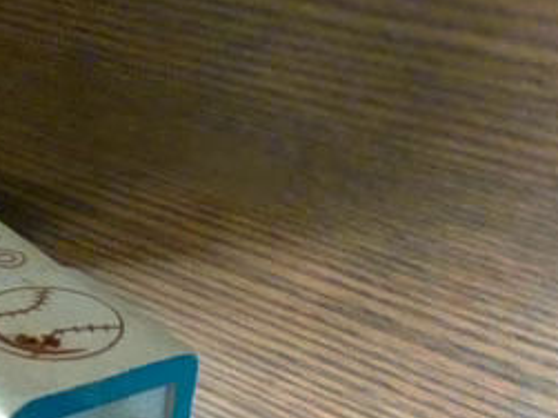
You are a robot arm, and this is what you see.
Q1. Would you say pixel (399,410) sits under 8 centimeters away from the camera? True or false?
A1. False

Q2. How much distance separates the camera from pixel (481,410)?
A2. Its depth is about 12.1 centimeters.

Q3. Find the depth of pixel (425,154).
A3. Approximately 11.5 centimeters.

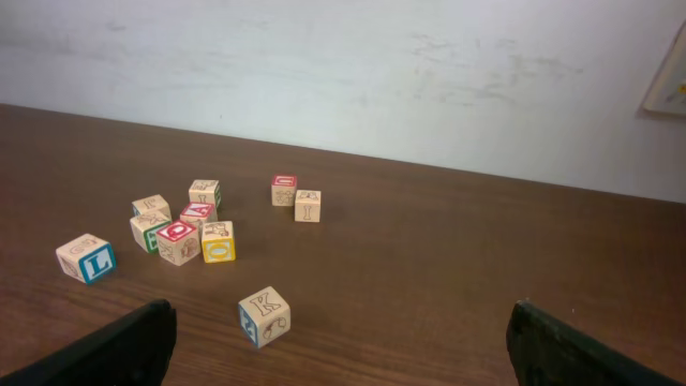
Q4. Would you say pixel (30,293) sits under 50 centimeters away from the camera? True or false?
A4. True

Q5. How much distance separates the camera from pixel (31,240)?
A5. Its depth is about 37.1 centimeters.

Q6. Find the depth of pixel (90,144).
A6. Approximately 60.0 centimeters.

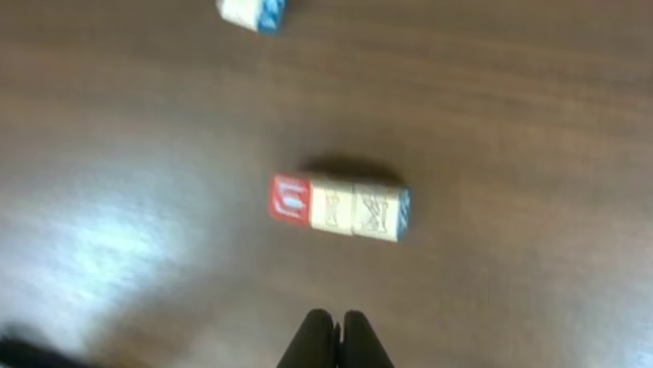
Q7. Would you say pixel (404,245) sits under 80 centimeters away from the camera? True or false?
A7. True

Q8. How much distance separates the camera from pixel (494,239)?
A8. Its depth is about 33.9 centimeters.

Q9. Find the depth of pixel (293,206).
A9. Approximately 35.7 centimeters.

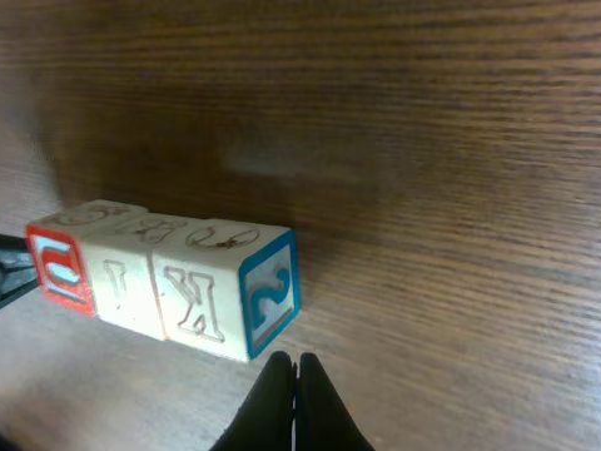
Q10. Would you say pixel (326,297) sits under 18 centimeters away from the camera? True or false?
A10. True

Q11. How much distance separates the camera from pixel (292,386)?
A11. Its depth is about 8.2 centimeters.

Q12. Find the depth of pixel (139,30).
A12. Approximately 12.7 centimeters.

